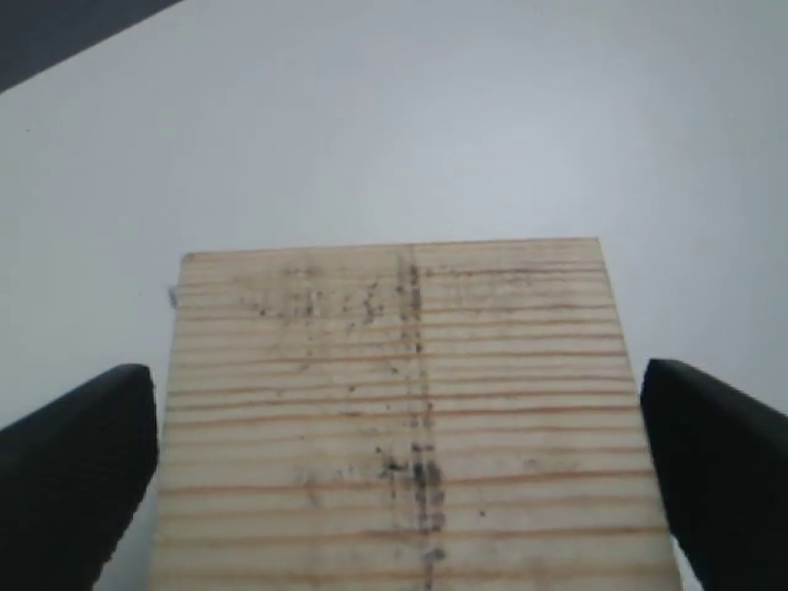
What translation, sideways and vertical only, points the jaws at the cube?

1 millimeter to the left, 14 millimeters up.

